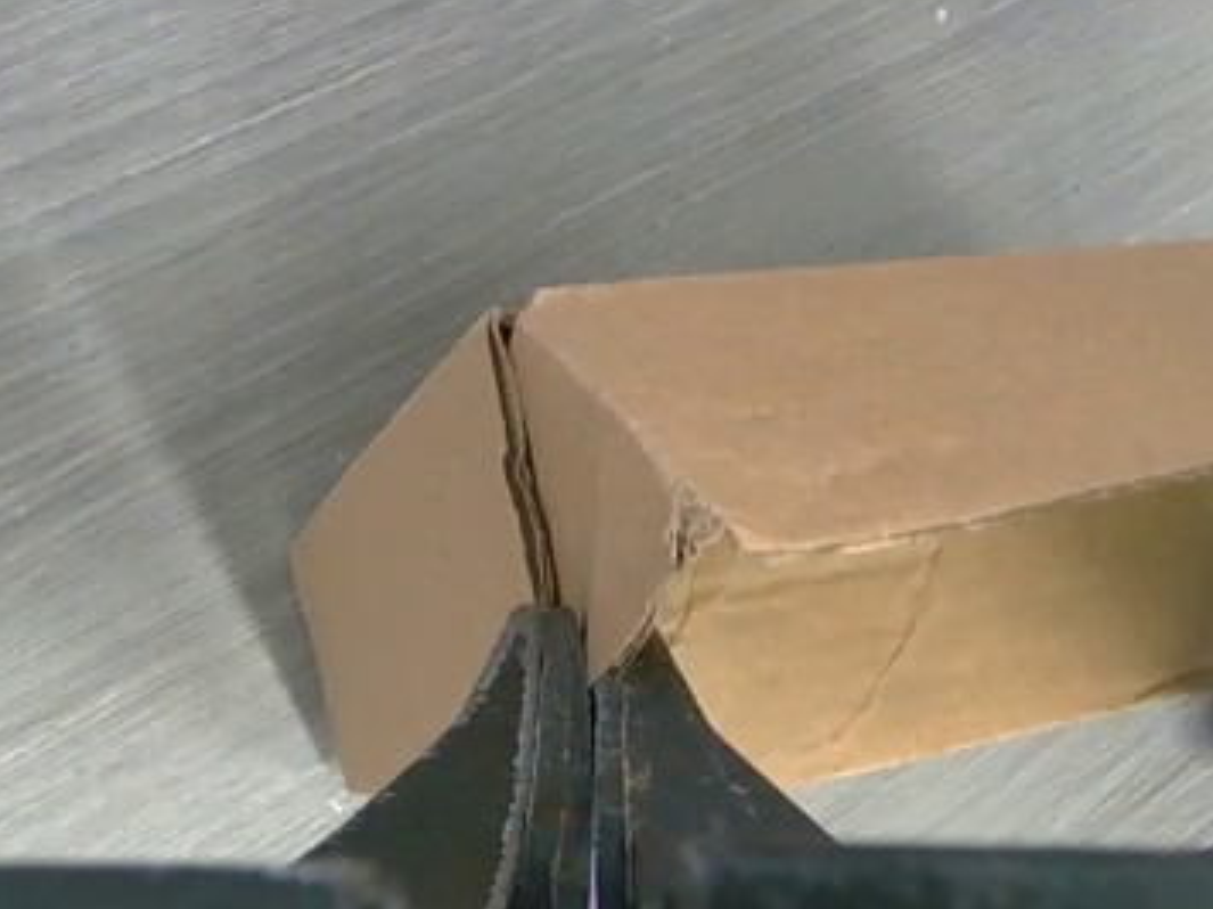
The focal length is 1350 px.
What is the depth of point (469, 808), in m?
0.09
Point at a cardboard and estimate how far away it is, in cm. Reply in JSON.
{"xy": [931, 507], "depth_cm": 12.7}
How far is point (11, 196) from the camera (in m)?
0.29
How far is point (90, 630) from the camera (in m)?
0.30
